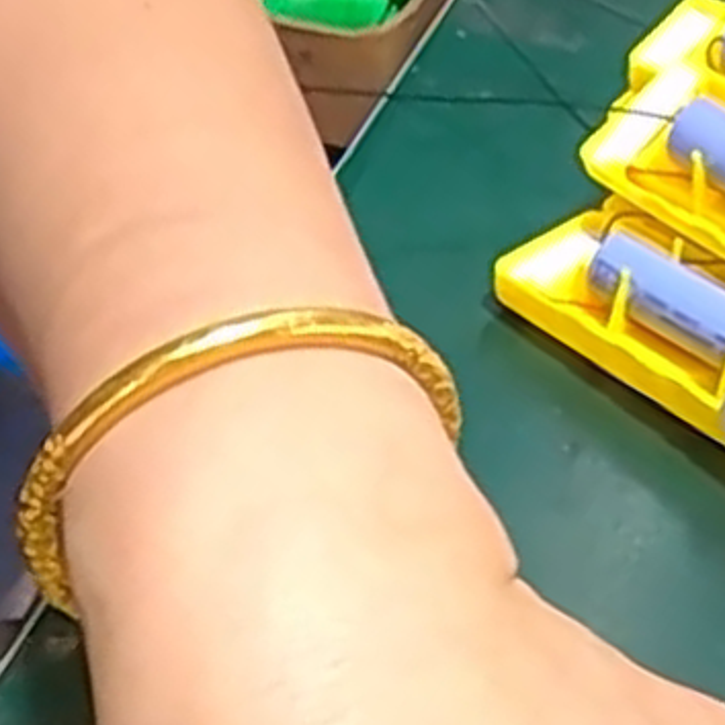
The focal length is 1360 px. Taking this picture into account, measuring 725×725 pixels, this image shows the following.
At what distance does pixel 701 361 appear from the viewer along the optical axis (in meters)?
0.34

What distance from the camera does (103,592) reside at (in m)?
0.16

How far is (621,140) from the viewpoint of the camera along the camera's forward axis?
36.0cm

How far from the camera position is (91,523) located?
16.1 cm

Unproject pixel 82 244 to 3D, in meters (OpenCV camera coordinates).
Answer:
(-0.038, -0.016, 0.192)

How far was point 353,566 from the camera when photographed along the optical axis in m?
0.15

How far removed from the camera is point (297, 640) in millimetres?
149

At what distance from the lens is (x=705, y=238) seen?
0.35 meters

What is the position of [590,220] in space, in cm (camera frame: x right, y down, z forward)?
(6.5, -4.0, 38.4)

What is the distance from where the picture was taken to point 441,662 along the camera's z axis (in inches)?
5.92

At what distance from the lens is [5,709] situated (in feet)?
0.91

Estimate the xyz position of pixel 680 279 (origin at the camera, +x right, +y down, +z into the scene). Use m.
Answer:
(0.081, -0.021, 0.342)
